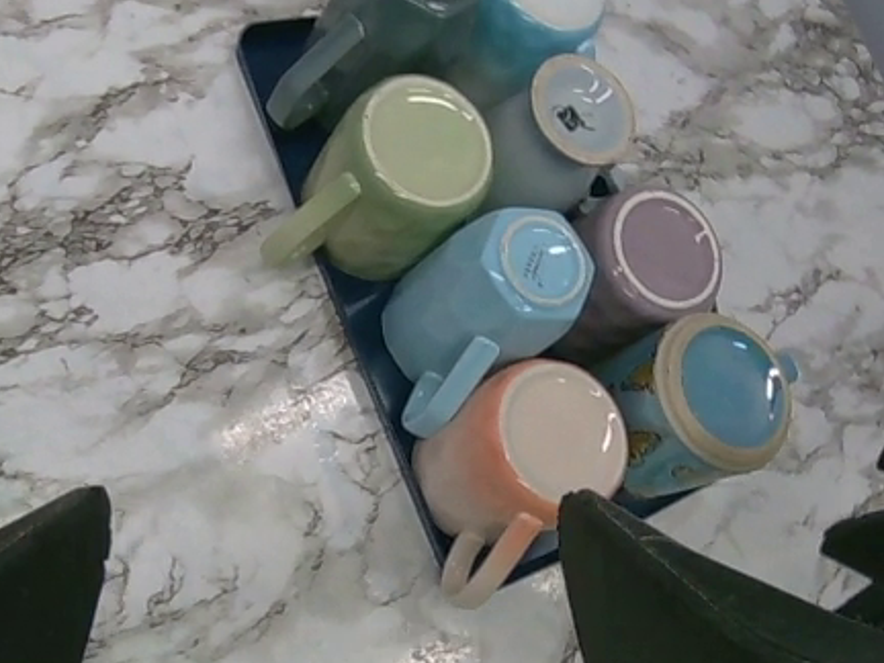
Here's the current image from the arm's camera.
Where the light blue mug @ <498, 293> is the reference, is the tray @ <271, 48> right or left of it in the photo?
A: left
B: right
A: left
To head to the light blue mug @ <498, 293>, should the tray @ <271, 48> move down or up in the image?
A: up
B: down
B: down
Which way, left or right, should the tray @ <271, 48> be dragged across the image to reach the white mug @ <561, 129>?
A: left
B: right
B: right
